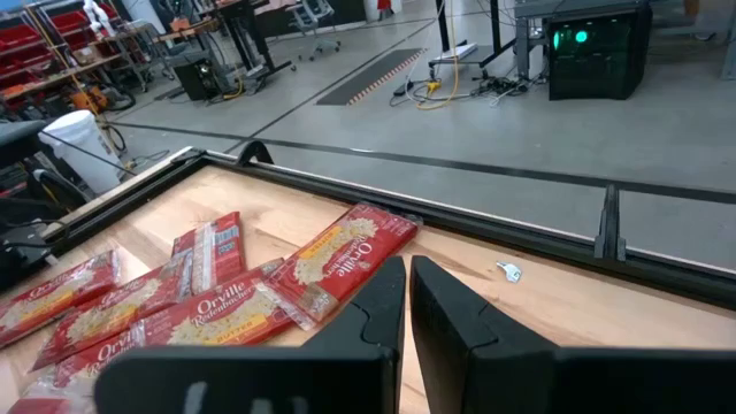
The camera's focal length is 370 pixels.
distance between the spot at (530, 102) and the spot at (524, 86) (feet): 1
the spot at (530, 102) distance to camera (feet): 9
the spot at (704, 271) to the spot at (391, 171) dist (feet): 7
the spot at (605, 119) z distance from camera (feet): 7
